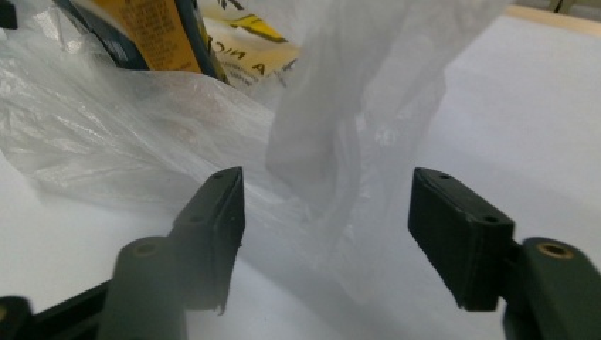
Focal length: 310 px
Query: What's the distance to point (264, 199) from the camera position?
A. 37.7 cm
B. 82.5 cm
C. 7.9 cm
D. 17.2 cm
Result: D. 17.2 cm
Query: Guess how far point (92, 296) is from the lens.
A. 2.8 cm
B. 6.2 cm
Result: B. 6.2 cm
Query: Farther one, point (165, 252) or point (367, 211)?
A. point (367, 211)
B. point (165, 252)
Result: A. point (367, 211)
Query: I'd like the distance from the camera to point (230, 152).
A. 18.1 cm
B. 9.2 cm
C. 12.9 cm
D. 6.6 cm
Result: A. 18.1 cm
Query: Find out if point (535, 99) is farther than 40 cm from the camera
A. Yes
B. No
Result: B. No
